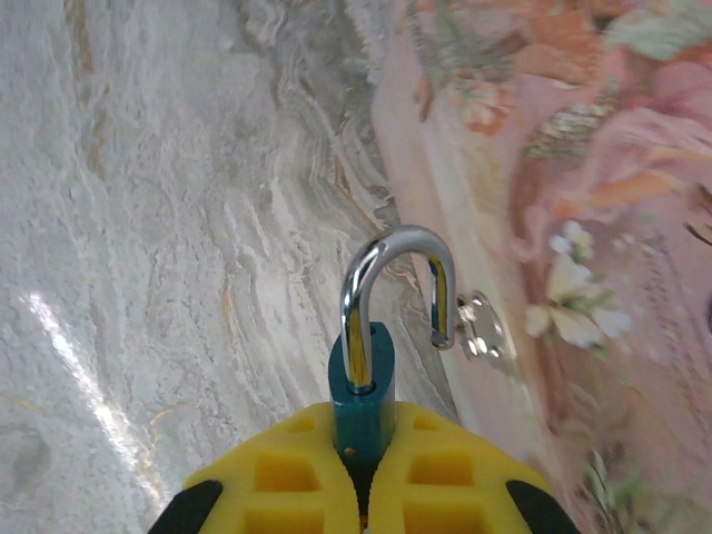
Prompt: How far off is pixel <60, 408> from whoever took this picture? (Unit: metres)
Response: I'd say 0.183 m.

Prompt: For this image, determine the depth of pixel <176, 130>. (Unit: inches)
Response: Around 8.2 in.

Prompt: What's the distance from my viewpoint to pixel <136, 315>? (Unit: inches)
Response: I'd estimate 7.6 in.

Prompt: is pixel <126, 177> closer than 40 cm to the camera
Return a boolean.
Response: true

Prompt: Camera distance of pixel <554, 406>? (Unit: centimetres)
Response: Roughly 12.0 cm from the viewpoint.

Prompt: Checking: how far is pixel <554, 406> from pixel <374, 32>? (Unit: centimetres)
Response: roughly 19.9 cm

